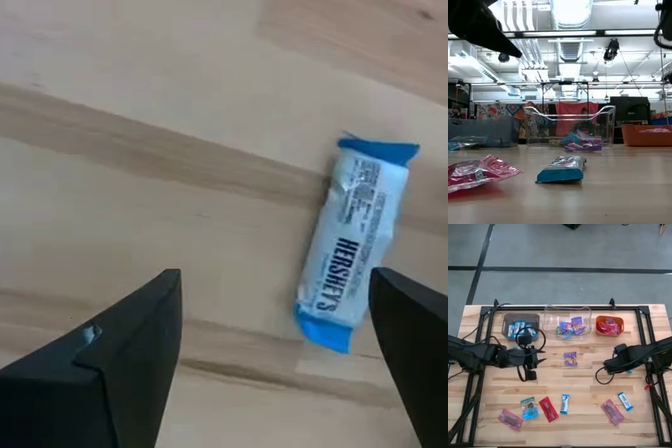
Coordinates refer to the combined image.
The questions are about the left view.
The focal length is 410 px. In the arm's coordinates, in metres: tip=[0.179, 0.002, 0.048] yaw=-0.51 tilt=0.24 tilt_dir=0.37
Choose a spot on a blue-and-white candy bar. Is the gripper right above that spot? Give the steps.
Blue-and-white candy bar: at (354, 243)
Going straight down, the gripper lands at: (251, 238)
Gap right in the picture ≈ 0.040 m
Gap up in the picture ≈ 0.000 m
Picture right, in the arm's axes = (cos(yaw), sin(yaw)) = (cos(-0.51), sin(-0.51)) = (0.873, -0.488)
Picture up, in the arm's axes = (-sin(yaw), cos(yaw)) = (0.488, 0.873)
Move = gap right * picture right + gap up * picture up = 0.040 * (0.873, -0.488) + 0.000 * (0.488, 0.873) = (0.035, -0.020) m
New position = tip + move = (0.179, 0.002) + (0.035, -0.020) = (0.214, -0.018) m
Distance to move = sqrt(0.035^2 + (-0.020)^2) = 0.040 m
Lined up (within 0.02 m)? 0.040 >= 0.02, so no
